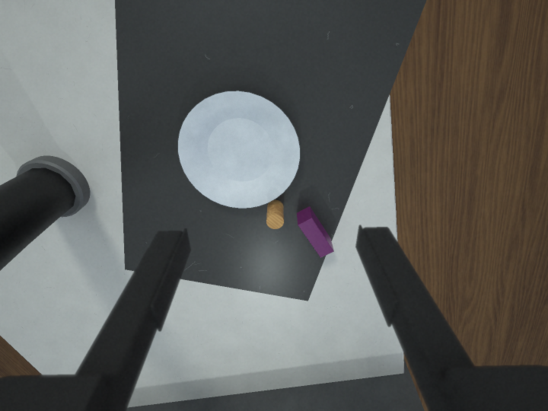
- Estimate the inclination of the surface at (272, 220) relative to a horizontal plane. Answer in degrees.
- 1°
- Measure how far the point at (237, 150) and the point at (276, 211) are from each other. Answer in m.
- 0.10 m
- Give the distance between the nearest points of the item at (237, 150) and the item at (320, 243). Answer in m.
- 0.05 m
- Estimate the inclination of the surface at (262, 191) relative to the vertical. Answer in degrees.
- 64°
